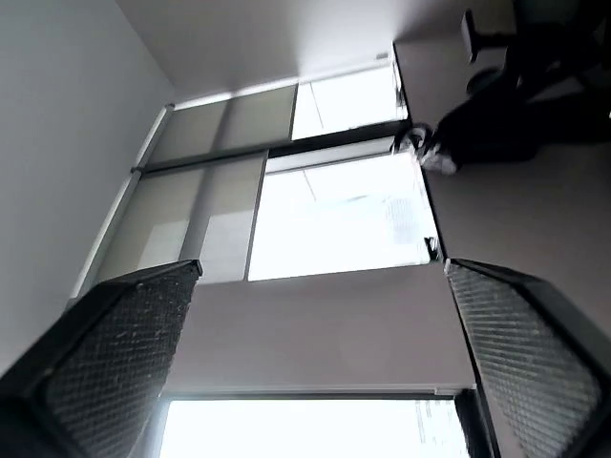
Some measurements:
- the surface at 146,387 depth from viewpoint (metres): 0.070
- the surface at 134,317 camera depth (metres): 0.066
- the surface at 499,313 depth estimate (metres): 0.073
- distance camera to the surface at 137,415 (metres): 0.066
